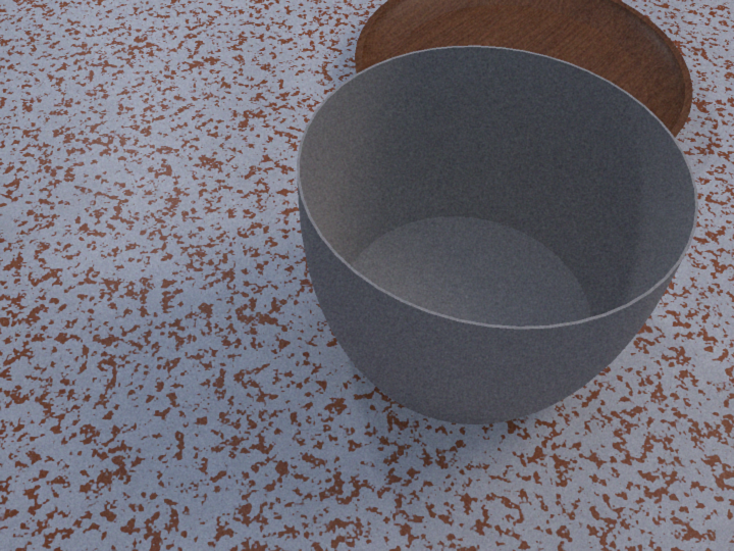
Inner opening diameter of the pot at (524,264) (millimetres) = 167
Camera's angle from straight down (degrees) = 39
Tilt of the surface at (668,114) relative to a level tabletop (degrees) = 31
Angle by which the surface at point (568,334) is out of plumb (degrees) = 0
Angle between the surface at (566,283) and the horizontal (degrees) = 0
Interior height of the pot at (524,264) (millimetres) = 103
